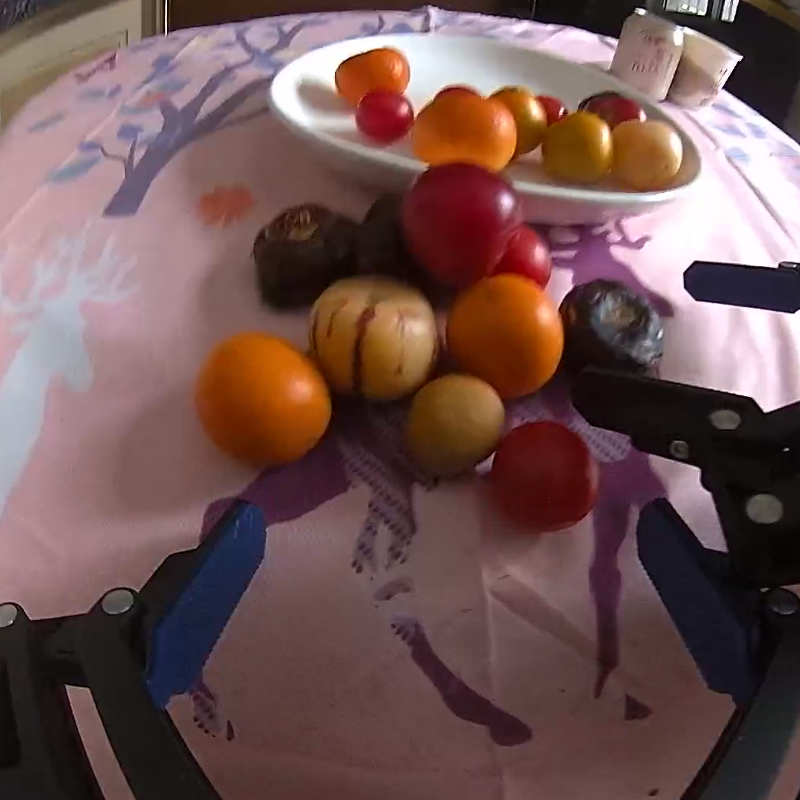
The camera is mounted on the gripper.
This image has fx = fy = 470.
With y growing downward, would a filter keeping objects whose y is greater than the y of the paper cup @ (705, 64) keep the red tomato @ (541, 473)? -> Yes.
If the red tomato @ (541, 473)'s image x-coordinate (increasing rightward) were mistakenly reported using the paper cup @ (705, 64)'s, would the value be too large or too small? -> Too large.
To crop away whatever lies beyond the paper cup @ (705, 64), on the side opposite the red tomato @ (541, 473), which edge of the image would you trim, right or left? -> Right.
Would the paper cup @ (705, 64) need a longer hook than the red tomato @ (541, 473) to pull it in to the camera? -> Yes.
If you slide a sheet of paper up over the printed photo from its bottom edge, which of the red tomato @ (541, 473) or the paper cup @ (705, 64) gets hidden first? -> The red tomato.
